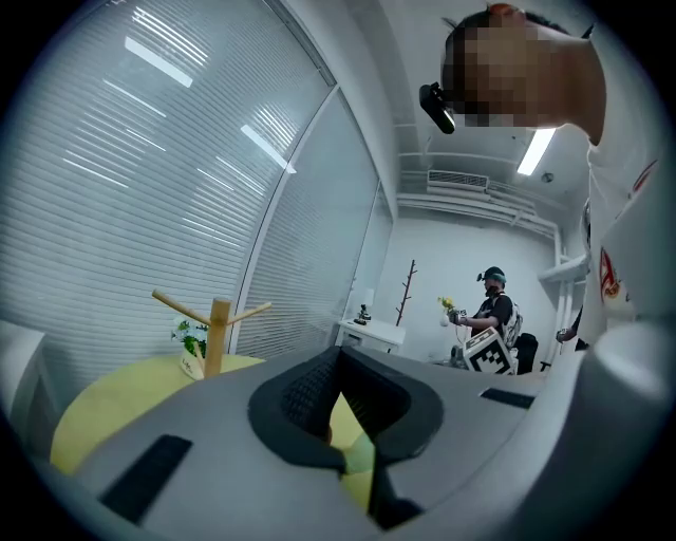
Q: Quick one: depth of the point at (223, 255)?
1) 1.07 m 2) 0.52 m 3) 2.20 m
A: 2
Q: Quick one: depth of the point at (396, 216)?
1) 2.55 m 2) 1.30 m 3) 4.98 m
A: 1
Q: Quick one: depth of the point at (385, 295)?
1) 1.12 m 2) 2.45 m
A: 2
